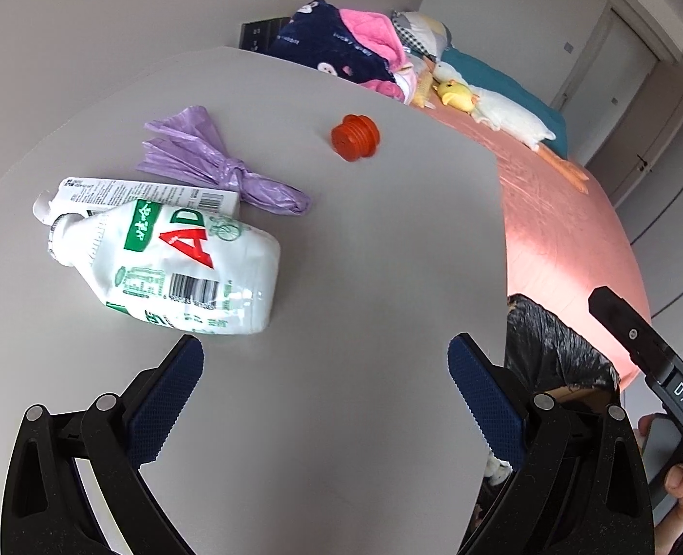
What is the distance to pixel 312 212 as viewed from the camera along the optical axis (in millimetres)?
220

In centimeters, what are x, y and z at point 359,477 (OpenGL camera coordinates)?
(1.1, -10.7, -13.5)

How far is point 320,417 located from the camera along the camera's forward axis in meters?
0.15

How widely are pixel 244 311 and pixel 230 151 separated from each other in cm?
16.8

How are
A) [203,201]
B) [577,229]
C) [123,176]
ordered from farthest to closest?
[577,229] → [123,176] → [203,201]

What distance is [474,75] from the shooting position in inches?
52.81

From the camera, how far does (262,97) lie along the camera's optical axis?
0.30 metres

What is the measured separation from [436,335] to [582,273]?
1.04m

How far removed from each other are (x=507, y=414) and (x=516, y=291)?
1.00m

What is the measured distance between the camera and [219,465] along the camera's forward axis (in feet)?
0.39

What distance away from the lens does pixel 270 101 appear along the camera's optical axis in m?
0.29

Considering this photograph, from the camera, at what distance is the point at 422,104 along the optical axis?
43.17 inches

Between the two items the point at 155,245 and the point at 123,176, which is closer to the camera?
the point at 155,245

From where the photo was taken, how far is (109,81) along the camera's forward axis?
22.4 centimetres

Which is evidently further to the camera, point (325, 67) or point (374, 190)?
point (325, 67)

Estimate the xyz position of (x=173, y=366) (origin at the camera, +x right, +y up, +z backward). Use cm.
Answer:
(-5.3, -2.9, -8.2)

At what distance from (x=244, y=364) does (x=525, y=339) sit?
16.29 inches

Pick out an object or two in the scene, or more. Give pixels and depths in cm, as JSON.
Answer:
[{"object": "crushed white AD bottle", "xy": [185, 263], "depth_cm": 13.4}]
